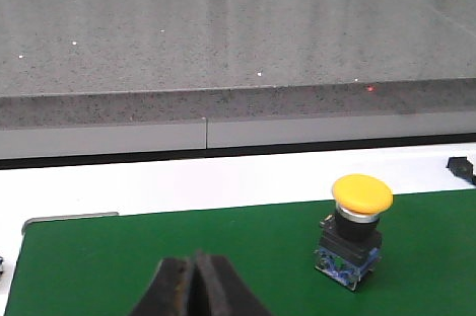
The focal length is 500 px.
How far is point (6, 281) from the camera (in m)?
0.46
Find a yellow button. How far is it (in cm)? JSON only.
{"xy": [359, 192], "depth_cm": 32.8}
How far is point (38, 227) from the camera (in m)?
0.41
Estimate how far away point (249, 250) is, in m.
0.39
